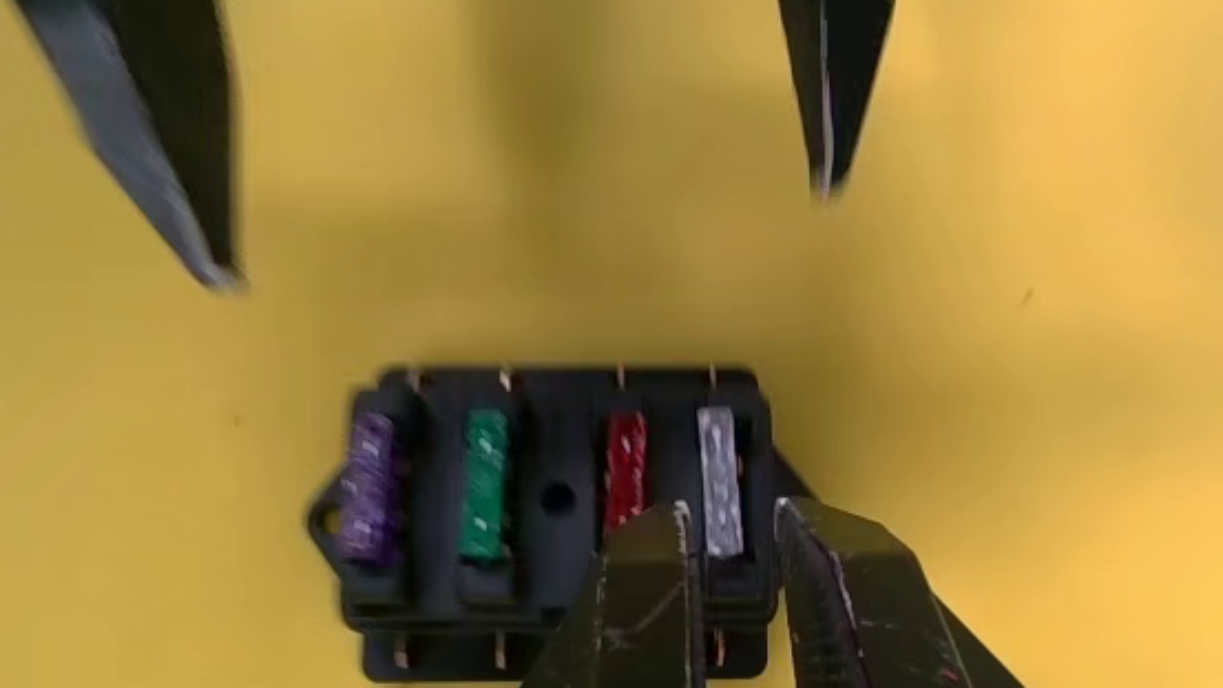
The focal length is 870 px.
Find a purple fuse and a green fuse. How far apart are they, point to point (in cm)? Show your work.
Purple fuse: pixel (372, 474), depth ≈ 12.9 cm
Green fuse: pixel (489, 439), depth ≈ 13.3 cm
Difference across the image ≈ 1.8 cm
Depth difference = 13.3 − 12.9 = 0.4 cm
Distance = √(difference across the image² + depth difference²) = √(1.8² + 0.4²) = 1.8 cm
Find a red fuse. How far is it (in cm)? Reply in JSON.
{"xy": [626, 450], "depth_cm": 13.4}
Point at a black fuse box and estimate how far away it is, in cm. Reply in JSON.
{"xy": [434, 618], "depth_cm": 13.0}
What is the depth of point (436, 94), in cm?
15.9
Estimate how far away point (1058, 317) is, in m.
0.16
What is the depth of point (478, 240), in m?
0.15
